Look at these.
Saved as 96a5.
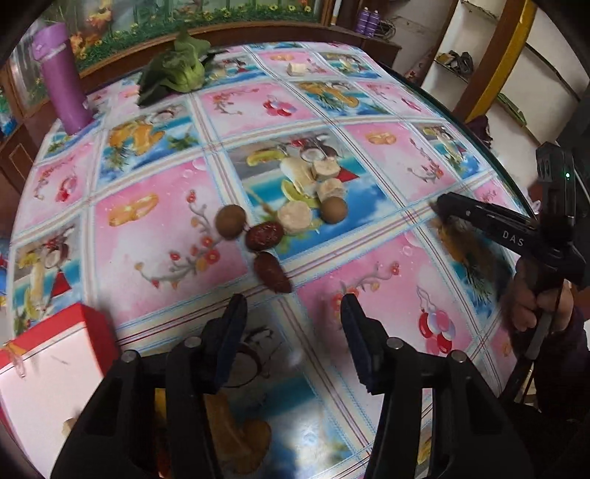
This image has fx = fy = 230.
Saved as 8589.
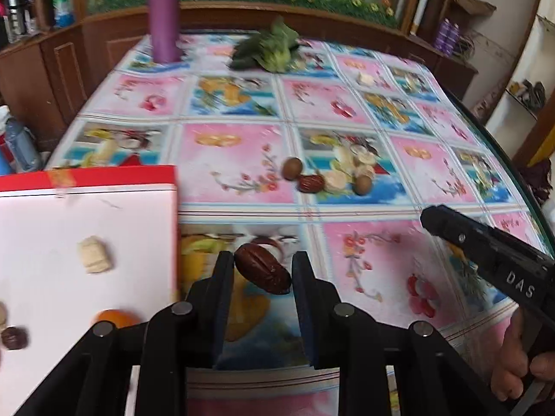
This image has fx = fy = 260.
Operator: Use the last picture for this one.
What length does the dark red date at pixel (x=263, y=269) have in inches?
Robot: About 1.3 in
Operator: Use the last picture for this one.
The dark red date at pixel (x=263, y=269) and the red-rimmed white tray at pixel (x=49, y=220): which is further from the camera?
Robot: The red-rimmed white tray
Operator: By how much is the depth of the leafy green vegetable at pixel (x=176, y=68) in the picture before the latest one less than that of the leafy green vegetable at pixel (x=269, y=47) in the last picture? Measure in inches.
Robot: 7.4 in
